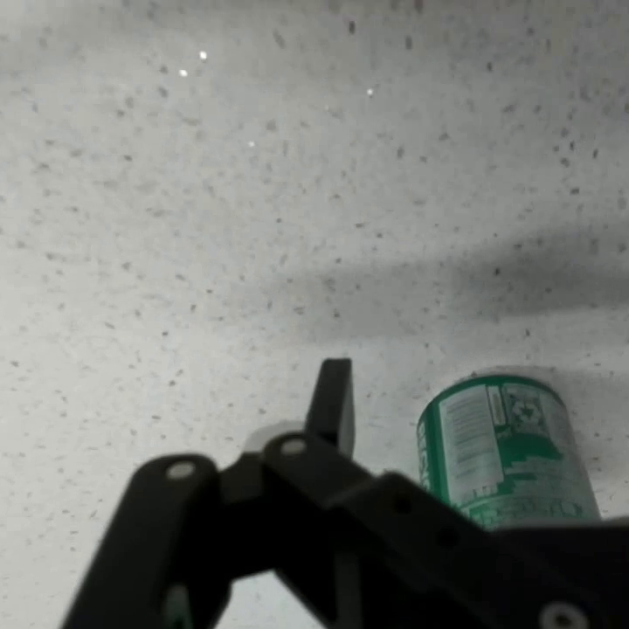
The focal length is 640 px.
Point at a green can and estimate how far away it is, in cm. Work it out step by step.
Location: (504, 445)
Opposite edges: (417, 456), (576, 445)
Apparent span = √((576 − 417)² + (456 − 445)²) = 159 px
Real span ≈ 5.4 cm
Depth = focal length × real span ÷ apparent span = 640 × 5.4 ÷ 159 = 21.7 cm
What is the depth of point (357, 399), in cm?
23.6
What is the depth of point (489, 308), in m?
0.211
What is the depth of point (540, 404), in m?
0.220
